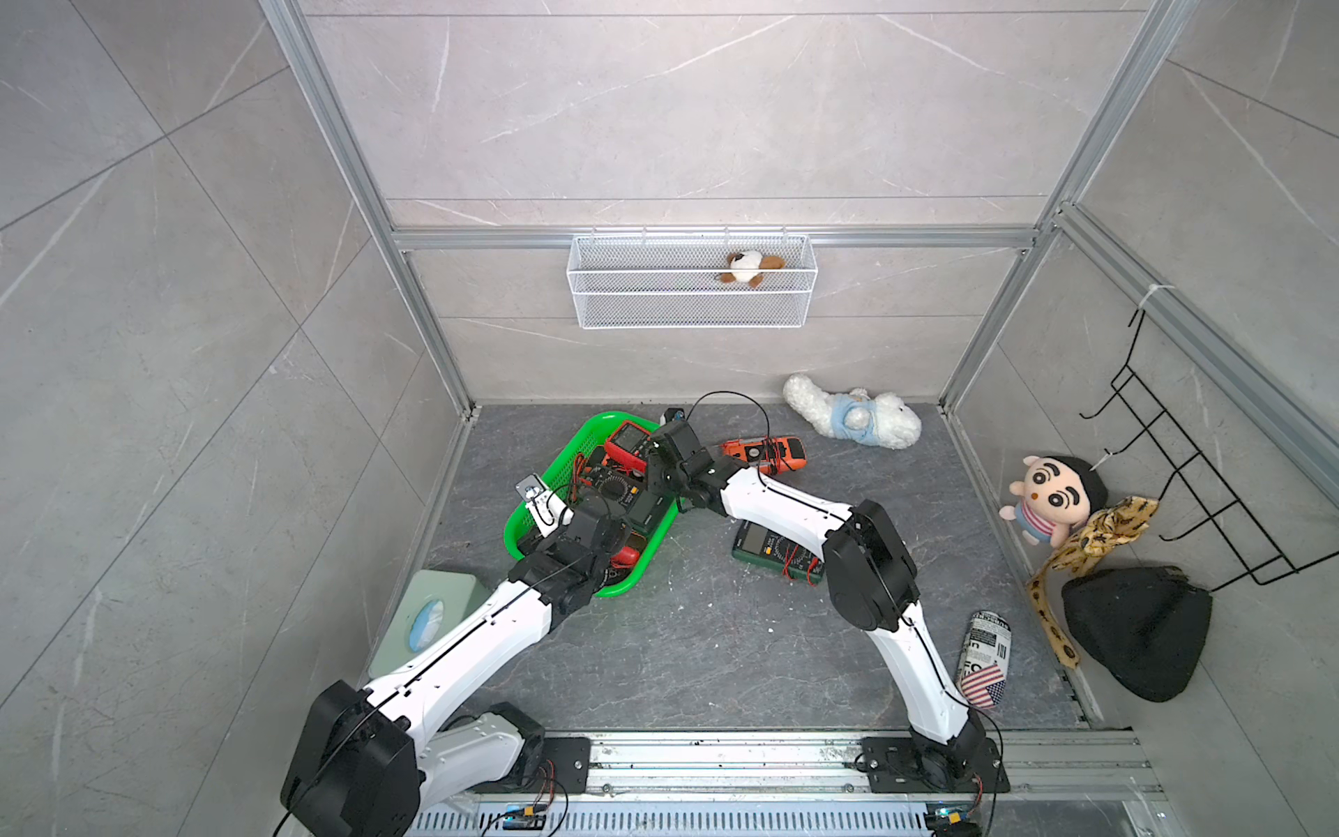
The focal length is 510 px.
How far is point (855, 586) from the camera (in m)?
0.558
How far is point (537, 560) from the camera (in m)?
0.600
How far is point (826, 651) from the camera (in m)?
0.860
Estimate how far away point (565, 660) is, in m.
0.851
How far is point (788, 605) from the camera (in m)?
0.909
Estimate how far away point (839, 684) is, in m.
0.827
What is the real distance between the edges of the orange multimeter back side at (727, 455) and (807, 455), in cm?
17.4
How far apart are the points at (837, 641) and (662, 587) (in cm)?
31.6
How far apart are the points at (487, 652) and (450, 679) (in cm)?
4.0
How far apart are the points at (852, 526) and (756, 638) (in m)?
0.367
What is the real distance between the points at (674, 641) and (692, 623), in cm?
4.2
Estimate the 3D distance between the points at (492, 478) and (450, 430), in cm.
23.8
